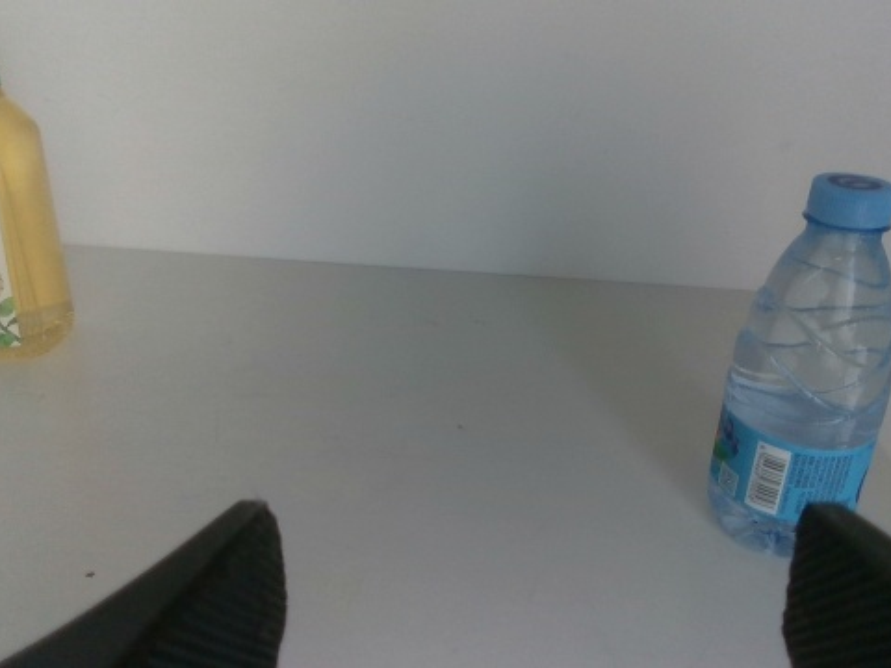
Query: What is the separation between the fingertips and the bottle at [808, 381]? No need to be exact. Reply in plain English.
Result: It's 10 inches.
